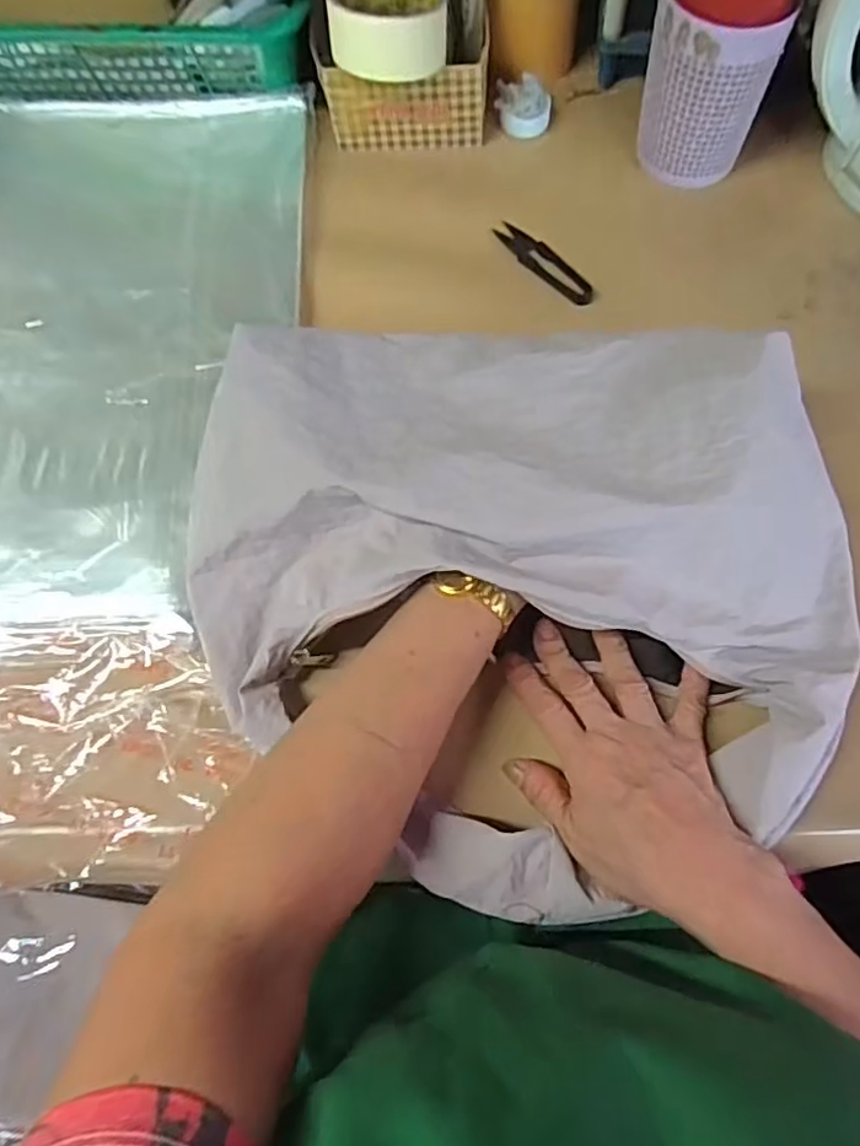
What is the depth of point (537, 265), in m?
0.51
